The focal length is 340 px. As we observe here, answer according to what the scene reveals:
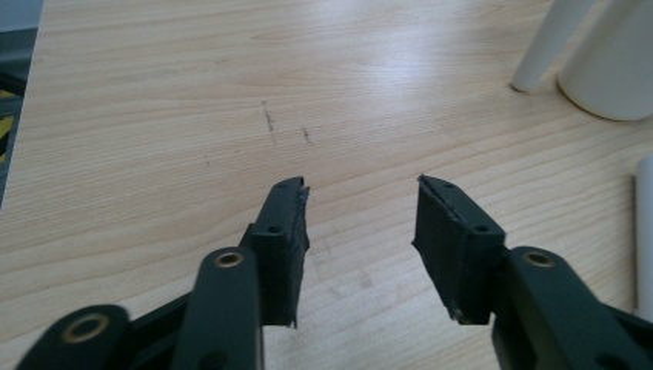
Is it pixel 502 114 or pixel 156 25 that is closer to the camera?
pixel 502 114

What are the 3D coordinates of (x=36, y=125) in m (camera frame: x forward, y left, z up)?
(0.209, 0.183, 0.038)

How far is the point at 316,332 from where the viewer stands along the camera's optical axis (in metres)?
0.15

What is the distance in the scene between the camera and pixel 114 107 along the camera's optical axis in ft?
0.73

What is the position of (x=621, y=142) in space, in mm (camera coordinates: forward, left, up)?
(232, -206, 30)

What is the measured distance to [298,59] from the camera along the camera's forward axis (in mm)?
265

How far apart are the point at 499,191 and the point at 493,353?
0.306 ft

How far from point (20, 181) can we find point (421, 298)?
224 mm

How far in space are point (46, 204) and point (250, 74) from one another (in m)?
0.15

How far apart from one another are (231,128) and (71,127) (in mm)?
100

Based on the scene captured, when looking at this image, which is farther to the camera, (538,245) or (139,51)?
(139,51)

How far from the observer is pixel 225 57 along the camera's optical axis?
0.26 m

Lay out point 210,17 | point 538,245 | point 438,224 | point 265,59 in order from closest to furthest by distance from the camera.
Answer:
point 438,224, point 538,245, point 265,59, point 210,17

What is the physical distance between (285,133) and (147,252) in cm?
10.6

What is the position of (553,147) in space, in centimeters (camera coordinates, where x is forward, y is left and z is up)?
(22.5, -15.4, 2.6)

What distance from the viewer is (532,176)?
8.23 inches

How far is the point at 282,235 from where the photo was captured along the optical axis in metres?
0.07

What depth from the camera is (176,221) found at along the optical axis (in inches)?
6.94

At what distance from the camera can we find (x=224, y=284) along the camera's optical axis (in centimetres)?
6.3

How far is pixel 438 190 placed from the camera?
92 millimetres

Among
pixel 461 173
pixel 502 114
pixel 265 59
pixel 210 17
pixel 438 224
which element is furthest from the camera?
pixel 210 17

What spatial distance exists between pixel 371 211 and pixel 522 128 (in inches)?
5.28
